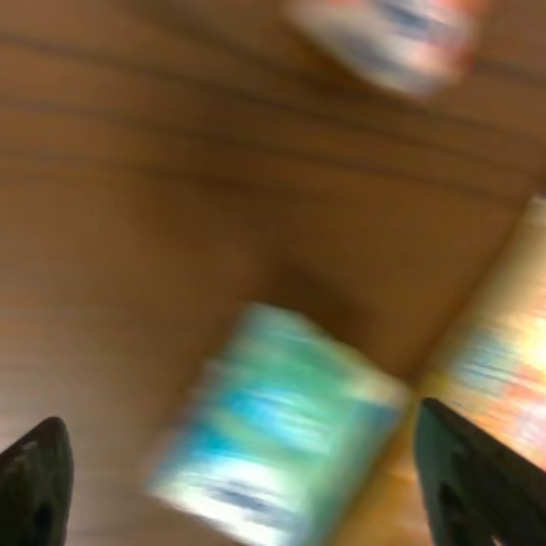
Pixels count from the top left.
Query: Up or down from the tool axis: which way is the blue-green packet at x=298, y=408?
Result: down
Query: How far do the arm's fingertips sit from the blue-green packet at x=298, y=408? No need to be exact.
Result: 7 cm
